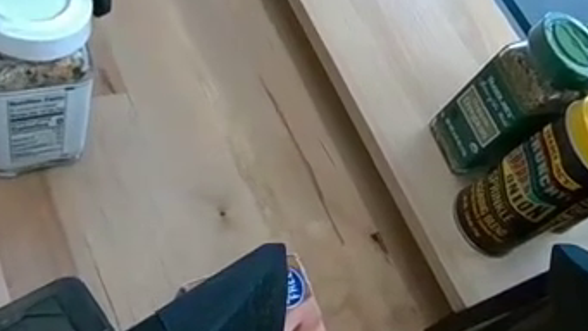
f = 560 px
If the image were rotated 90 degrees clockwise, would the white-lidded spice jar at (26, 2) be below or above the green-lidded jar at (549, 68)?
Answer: Above.
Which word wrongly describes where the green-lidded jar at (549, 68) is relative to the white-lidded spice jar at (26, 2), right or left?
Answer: Left.
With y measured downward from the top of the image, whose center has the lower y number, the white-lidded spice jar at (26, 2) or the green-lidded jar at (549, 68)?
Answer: The white-lidded spice jar.
